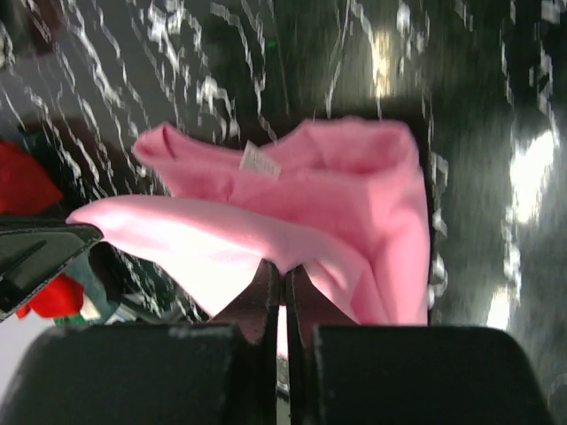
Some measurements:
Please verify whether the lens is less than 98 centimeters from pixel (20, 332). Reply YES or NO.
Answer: YES
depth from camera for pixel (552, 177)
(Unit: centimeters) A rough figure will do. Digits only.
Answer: 15
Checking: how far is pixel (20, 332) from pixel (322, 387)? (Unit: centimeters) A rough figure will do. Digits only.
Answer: 90
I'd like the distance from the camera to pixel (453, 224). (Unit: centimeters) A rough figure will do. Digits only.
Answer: 19
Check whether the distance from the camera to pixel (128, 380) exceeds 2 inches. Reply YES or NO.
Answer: NO
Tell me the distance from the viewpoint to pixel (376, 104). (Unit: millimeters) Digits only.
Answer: 176
